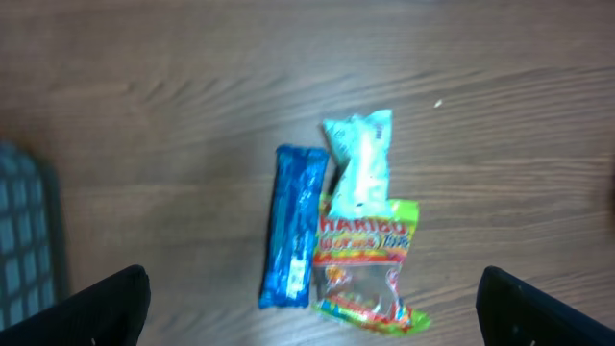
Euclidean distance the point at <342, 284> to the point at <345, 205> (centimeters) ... 9
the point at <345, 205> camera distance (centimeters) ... 37
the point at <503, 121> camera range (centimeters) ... 41
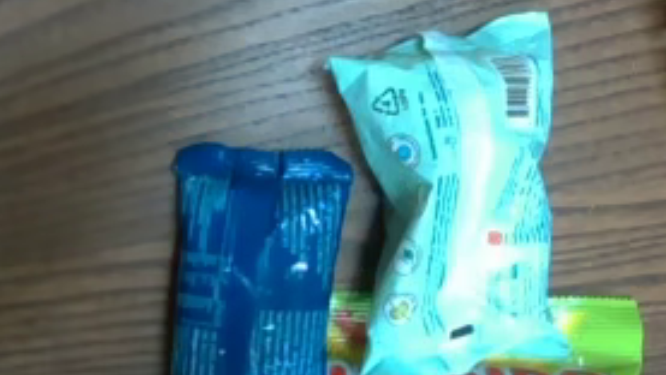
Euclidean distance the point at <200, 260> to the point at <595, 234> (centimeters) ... 16
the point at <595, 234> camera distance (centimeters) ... 32
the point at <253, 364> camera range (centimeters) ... 27
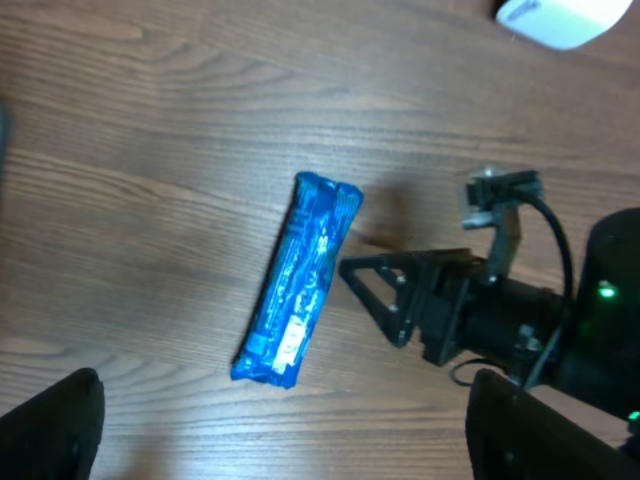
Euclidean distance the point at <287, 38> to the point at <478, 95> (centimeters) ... 19
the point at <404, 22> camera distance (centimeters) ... 41
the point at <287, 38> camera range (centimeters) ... 38
